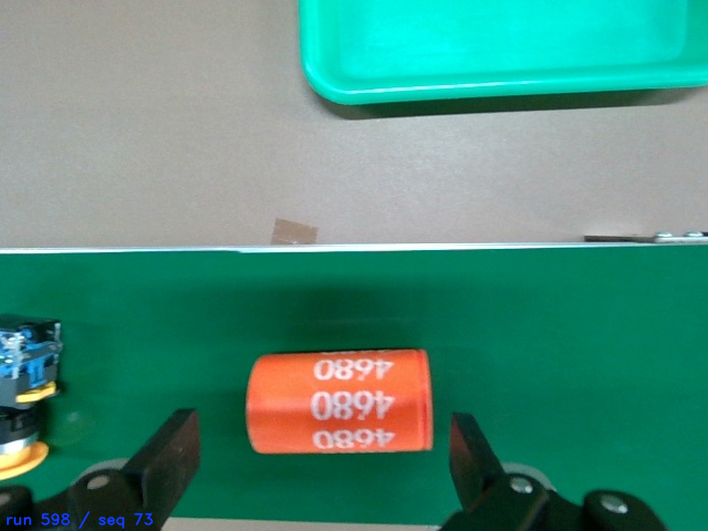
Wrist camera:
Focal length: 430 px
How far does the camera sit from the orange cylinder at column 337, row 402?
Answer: About 17.6 centimeters.
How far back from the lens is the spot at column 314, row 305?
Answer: It's roughly 21.8 centimeters from the lens.
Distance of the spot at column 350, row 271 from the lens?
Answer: Close to 21.5 centimeters.
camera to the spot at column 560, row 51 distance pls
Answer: Maybe 26.3 centimeters.
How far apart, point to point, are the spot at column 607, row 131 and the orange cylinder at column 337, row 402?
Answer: approx 23.6 centimeters
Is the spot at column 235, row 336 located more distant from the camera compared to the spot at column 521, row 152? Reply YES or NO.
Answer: NO
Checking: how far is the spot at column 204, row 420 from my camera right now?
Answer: The camera is 22.9 centimeters from the spot at column 204, row 420.
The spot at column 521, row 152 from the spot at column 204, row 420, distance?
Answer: ~24.7 centimeters
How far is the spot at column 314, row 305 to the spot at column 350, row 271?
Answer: About 2.5 centimeters apart.
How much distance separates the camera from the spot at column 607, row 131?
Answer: 26.7 centimeters or so.
